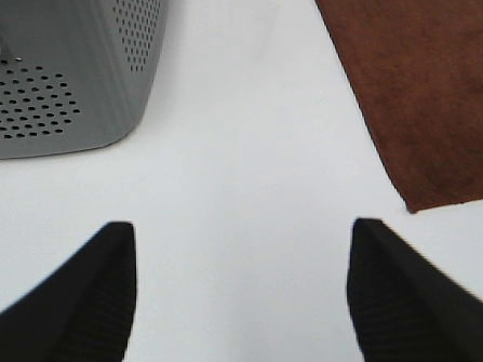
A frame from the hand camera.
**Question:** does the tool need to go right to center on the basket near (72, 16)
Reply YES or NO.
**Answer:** NO

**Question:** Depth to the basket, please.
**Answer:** ~35.7 centimeters

